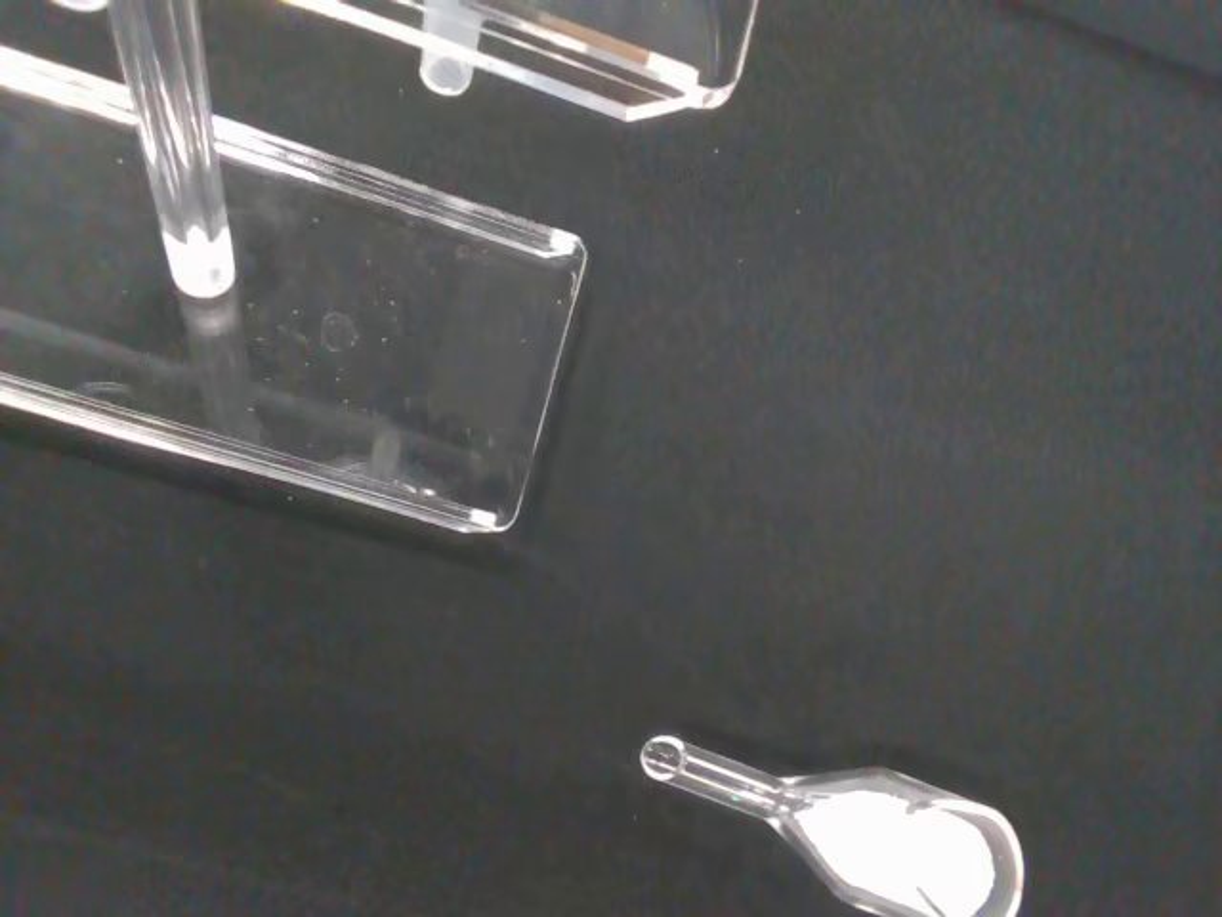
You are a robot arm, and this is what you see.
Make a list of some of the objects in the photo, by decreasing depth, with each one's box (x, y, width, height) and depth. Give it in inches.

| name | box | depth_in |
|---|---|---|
| clear acrylic rack | [0, 0, 586, 533] | 12.9 |
| glass flask | [640, 736, 383, 181] | 12.4 |
| clear test tube | [109, 0, 126, 298] | 8.9 |
| clear acrylic rack | [281, 0, 477, 120] | 6.2 |

